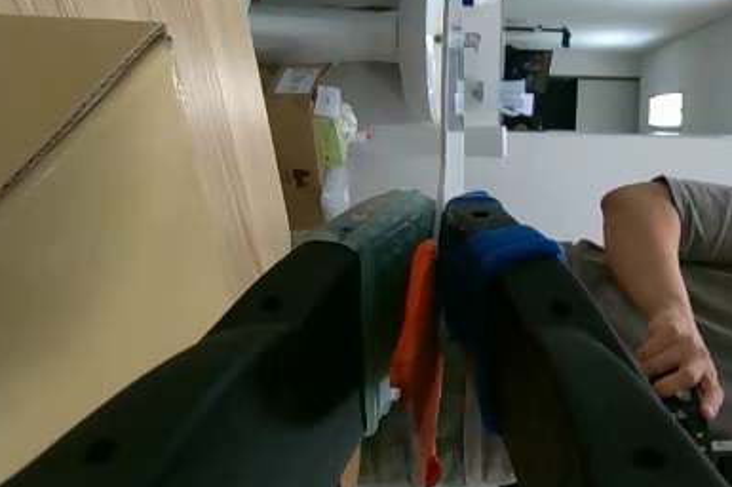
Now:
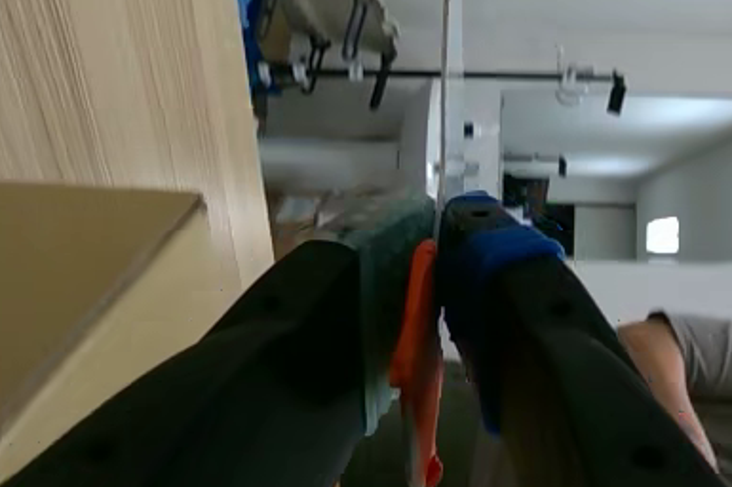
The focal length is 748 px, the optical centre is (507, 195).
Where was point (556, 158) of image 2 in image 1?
[559, 29]
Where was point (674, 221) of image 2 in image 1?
[678, 96]
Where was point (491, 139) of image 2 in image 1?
[492, 8]
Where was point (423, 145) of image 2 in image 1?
[422, 16]
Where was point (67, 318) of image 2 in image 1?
[12, 153]
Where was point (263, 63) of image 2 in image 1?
out of view
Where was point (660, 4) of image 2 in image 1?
out of view
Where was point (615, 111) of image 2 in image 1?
out of view
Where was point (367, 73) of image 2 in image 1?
out of view
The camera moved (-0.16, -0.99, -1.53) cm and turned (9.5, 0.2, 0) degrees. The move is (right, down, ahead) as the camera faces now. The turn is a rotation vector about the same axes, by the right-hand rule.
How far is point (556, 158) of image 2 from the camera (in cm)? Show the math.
In image 1: (559, 29)
Lens distortion: small
With the camera's turn undone = (559, 29) rotated by (-9.5, -0.2, 0) degrees = (555, 156)
Disparity in y = 156 - 158 = -2 px, too small to triangulate
Depth by eye: about 300.9 cm
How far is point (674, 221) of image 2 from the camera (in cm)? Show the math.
In image 1: (678, 96)
Lens distortion: small
With the camera's turn undone = (678, 96) rotated by (-9.5, -0.2, 0) degrees = (674, 221)
Disparity in x = 674 - 674 = 0 px, too small to triangulate
Depth by eye: about 293.6 cm
